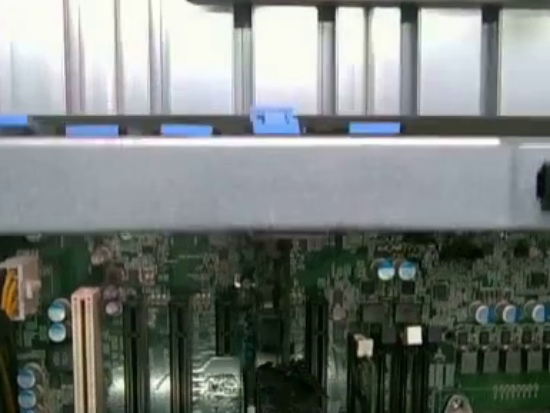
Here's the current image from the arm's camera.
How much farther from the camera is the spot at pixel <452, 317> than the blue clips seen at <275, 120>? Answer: Around 12.6cm
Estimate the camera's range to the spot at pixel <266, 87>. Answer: Around 26.6cm
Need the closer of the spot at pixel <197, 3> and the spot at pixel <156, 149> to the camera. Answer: The spot at pixel <156, 149>
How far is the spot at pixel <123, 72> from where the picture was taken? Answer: Around 25.9cm
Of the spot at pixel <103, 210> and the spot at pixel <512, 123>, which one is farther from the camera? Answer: The spot at pixel <512, 123>
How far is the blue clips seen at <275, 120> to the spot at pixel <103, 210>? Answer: Around 5.3cm
